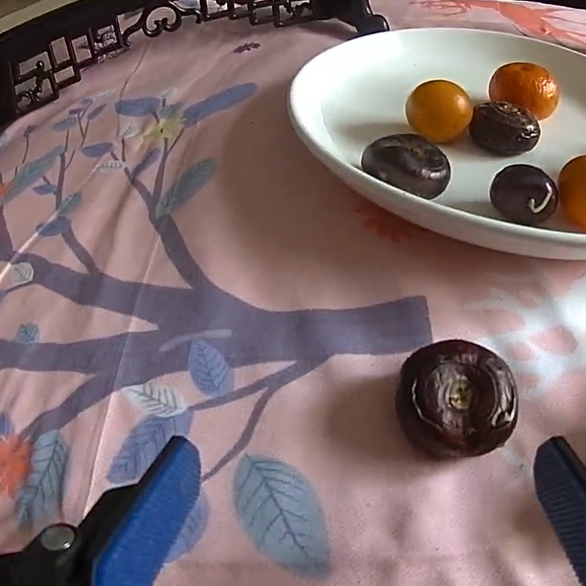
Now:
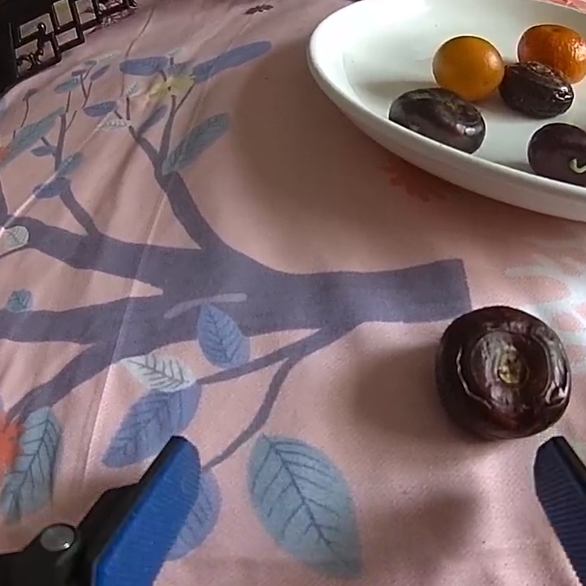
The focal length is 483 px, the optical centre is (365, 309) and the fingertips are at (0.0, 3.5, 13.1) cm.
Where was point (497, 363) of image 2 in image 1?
[449, 391]
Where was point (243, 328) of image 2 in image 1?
[229, 360]
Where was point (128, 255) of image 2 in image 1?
[126, 292]
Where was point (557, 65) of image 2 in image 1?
[525, 103]
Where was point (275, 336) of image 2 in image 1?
[257, 367]
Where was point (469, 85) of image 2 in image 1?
[439, 127]
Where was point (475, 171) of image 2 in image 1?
[436, 215]
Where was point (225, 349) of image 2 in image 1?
[213, 379]
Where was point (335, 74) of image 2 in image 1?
[312, 122]
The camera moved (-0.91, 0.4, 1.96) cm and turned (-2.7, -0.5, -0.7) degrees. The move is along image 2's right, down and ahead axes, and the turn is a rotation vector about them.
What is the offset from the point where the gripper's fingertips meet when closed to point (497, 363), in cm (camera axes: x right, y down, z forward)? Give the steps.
Same point in image 1: (449, 391)
Lens distortion: small
Without the rotation = (449, 391) rotated by (2.7, 0.5, 0.7) degrees = (452, 369)
Parallax in x = 452 - 497 = -45 px
Pixels from centre = 452 - 365 = 87 px
Depth = (focal length × move right - pixels from centre × move ahead) / parallax = (483 × (-0.91) - 87 × 1.96) / (-45) = (-439.53 - 170.52) / (-45) = -610.05 / (-45) = 13.6 cm
Right of the camera = (x - centre x) × depth / focal length = (497 - 365) × 13.6 / 483 = 3.7 cm
Down from the camera = (y - centre y) × depth / focal length = (363 - 309) × 13.6 / 483 = 1.5 cm
Offset = (right, down, depth) - fingertips = (3.7, 1.5, 13.6) - (0.0, 3.5, 13.1) = (3.7, -2.0, 0.5) cm
Would the fingertips close on that exact spot? maybe
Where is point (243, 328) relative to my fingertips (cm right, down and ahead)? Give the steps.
Same point in image 1: (229, 360)
Lens distortion: too large to triangulate
Depth by eye ≈ 15.6 cm
Right of the camera = (x - centre x) × depth / focal length = (243 - 365) × 15.6 / 483 = -3.9 cm
Down from the camera = (y - centre y) × depth / focal length = (328 - 309) × 15.6 / 483 = 0.6 cm
Offset = (right, down, depth) - fingertips = (-3.9, 0.6, 15.6) - (0.0, 3.5, 13.1) = (-3.9, -2.9, 2.5) cm
Would the fingertips close on that exact spot? no
